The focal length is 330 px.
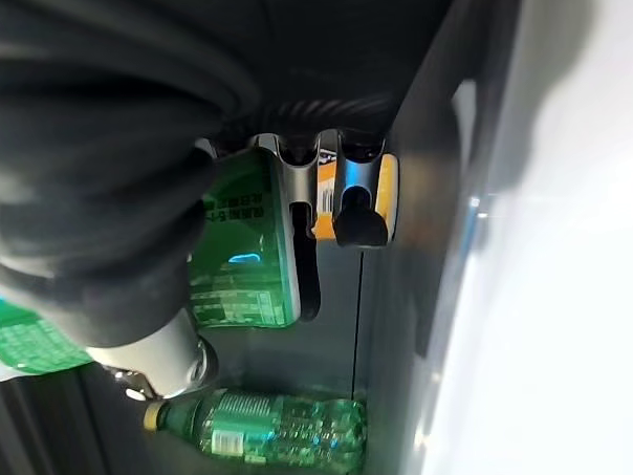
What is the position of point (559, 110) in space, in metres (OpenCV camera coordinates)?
(0.050, -0.026, 0.070)

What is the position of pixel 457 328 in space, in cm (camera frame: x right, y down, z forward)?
(3.4, 2.2, 8.1)

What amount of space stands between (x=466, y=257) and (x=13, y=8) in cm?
10.4

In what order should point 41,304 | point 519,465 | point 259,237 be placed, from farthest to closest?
1. point 259,237
2. point 519,465
3. point 41,304

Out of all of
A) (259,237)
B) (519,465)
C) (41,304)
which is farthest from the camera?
(259,237)

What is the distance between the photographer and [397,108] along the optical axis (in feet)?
0.241

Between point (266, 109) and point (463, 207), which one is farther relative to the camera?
point (463, 207)

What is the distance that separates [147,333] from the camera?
64 mm

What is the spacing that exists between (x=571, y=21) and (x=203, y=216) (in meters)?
0.082

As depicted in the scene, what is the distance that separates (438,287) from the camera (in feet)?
0.436

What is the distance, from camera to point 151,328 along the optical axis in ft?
0.210

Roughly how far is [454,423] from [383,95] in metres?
0.123

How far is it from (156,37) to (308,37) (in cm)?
2.2

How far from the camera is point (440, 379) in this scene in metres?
0.130

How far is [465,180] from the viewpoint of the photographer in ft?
0.355

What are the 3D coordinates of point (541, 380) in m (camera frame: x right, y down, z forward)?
(0.042, 0.027, 0.062)

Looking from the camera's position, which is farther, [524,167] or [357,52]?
[524,167]

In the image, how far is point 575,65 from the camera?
6.6 centimetres

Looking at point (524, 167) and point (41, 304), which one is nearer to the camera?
point (41, 304)

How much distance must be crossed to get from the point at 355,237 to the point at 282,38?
0.075m

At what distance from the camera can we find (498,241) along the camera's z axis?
0.226ft

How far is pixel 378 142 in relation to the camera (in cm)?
9.6

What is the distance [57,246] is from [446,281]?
116 mm
